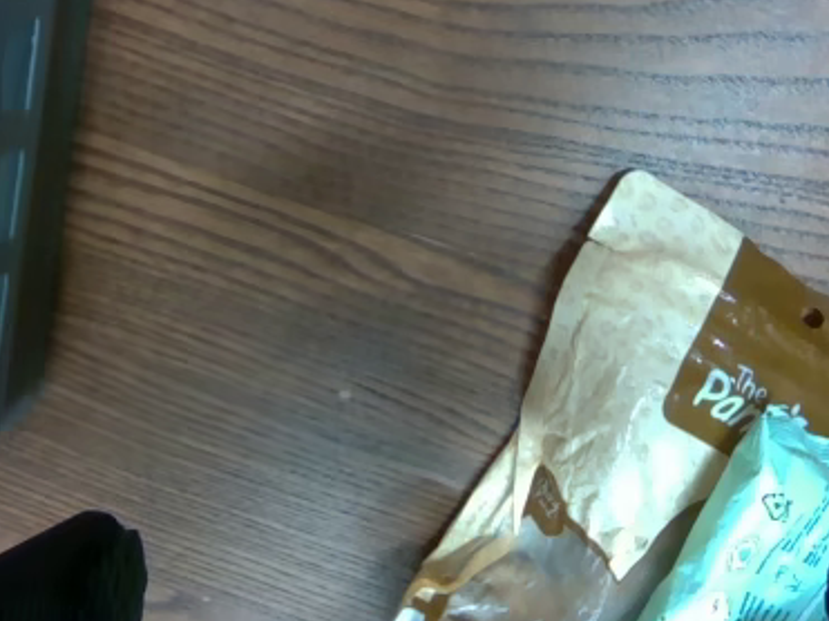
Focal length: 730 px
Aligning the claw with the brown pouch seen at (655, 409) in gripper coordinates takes 2.2 inches right and 2.1 inches down.
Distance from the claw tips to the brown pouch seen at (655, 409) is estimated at 5.3 inches.
